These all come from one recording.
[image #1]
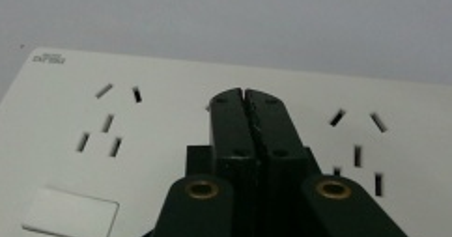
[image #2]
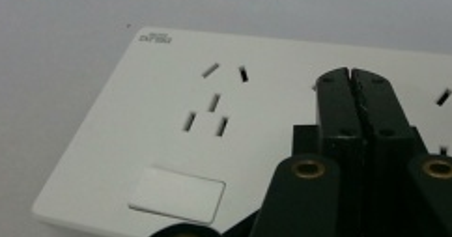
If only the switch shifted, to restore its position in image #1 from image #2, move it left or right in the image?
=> left
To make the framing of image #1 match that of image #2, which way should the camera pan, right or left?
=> left
